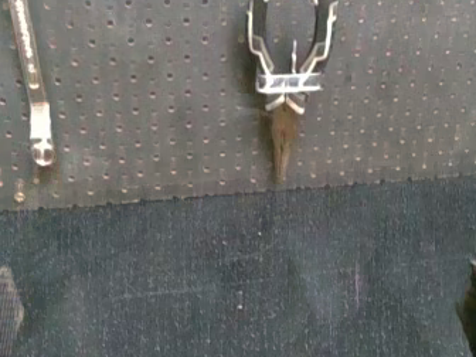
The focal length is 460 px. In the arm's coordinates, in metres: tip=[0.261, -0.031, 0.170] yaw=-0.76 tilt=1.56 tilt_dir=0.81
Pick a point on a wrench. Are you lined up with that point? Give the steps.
Wrench: at (19, 9)
Going straight down, the gripper lands: below the image
Error right in the image ≈ -0.142 m
Error up in the image ≈ 0.204 m
Image right, in the arm's axes = (cos(yaw), sin(yaw)) = (cos(-0.76), sin(-0.76)) = (0.725, -0.689)
Image up, in the arm's axes = (-sin(yaw), cos(yaw)) = (0.689, 0.725)
Move = error right × image right + error up × image up = -0.142 × (0.725, -0.689) + 0.204 × (0.689, 0.725) = (0.038, 0.246) m
Goal = tip + move = (0.261, -0.031) + (0.038, 0.246) = (0.299, 0.215) m
Distance to move = √(0.038² + 0.246²) = 0.249 m
Lined up (within 0.02 m)? 0.249 ≥ 0.02, so no
